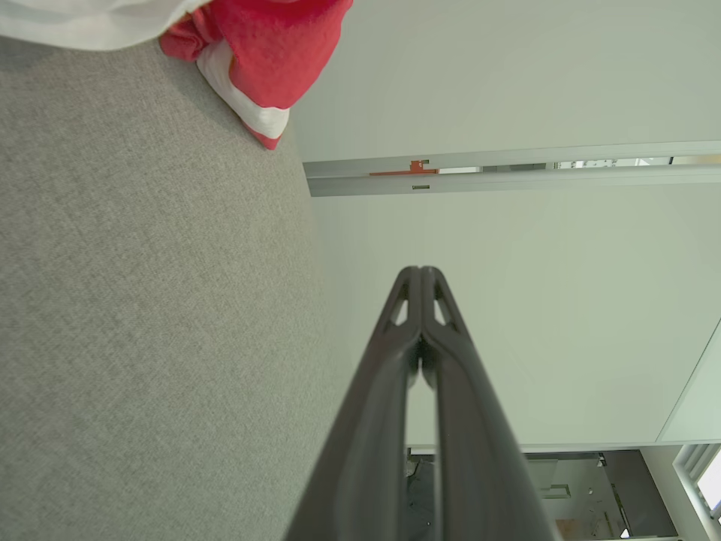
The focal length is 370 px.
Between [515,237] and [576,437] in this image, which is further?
[576,437]

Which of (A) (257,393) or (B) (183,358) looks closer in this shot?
(B) (183,358)

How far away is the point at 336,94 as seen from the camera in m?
0.653

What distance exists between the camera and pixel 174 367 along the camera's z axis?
0.703ft

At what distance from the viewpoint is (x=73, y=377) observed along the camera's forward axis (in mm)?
163

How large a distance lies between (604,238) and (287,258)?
69.4 cm

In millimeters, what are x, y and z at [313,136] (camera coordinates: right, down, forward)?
(-87, -256, 703)

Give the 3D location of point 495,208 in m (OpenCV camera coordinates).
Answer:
(0.279, -0.129, 0.723)

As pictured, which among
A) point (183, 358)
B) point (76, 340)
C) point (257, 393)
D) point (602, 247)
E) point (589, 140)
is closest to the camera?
point (76, 340)

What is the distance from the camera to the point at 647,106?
0.565m

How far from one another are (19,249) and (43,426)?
0.223ft

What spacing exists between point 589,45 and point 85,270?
71.5 centimetres

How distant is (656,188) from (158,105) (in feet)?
2.679

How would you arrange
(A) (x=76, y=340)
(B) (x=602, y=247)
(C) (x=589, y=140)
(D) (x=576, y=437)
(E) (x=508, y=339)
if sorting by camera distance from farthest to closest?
(D) (x=576, y=437)
(E) (x=508, y=339)
(B) (x=602, y=247)
(C) (x=589, y=140)
(A) (x=76, y=340)

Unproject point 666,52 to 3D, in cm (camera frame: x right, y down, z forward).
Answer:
(50.2, -36.1, 51.6)

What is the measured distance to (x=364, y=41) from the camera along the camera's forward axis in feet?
1.956

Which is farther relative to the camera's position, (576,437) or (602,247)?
(576,437)

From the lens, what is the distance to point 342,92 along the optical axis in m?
0.649

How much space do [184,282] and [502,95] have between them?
0.604m

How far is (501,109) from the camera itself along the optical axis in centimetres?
61.5

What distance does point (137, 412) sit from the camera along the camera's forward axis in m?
0.192

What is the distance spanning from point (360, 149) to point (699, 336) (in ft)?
3.141

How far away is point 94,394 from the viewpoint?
0.563 feet
